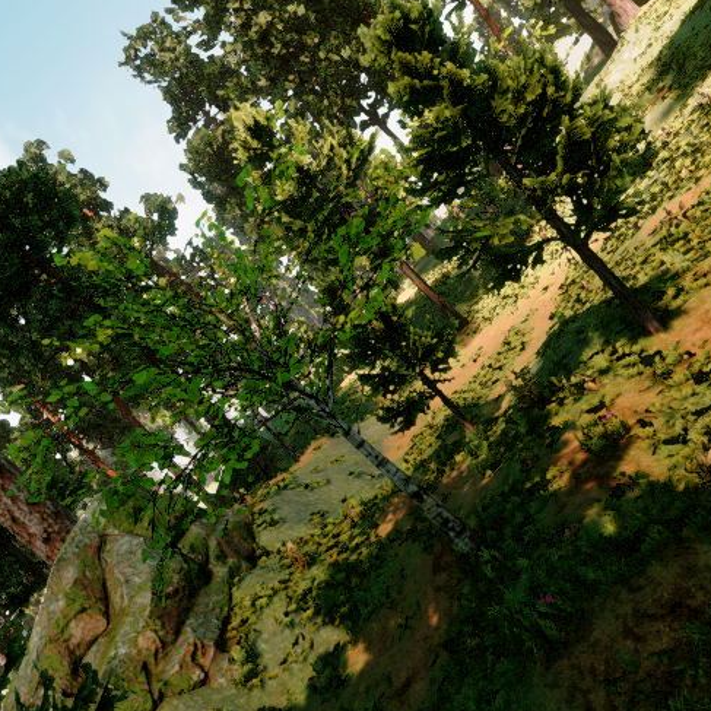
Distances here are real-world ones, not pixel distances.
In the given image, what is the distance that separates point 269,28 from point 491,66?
32001 mm

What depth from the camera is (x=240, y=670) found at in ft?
28.4

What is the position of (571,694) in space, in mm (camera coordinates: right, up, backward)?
(1823, -2871, -3920)

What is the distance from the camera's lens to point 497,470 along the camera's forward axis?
8831mm

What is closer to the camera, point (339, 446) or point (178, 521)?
point (178, 521)

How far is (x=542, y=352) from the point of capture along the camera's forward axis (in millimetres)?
10925

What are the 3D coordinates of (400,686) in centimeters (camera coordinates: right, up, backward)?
(65, -484, -665)

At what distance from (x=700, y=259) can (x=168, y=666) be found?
1298cm

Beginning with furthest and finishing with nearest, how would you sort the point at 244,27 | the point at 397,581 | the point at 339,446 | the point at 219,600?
the point at 244,27 > the point at 339,446 > the point at 219,600 > the point at 397,581

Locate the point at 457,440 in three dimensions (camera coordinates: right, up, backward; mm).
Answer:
(3089, -2603, -14264)

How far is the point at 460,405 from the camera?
718 inches

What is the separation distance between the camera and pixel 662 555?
14.2 ft

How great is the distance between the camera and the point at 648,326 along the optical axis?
24.4 feet

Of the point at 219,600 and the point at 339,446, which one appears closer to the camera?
the point at 219,600

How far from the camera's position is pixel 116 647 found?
9.20 meters

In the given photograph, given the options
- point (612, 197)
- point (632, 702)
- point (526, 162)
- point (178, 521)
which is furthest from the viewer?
point (178, 521)

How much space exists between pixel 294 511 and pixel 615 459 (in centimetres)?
1142

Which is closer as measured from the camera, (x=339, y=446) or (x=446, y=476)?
(x=446, y=476)

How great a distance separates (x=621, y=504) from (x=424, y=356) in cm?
726

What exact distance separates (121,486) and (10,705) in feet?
28.3

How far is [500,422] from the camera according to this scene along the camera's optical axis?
42.7 feet

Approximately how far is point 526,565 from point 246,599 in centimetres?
751

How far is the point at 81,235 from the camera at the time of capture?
4409 cm
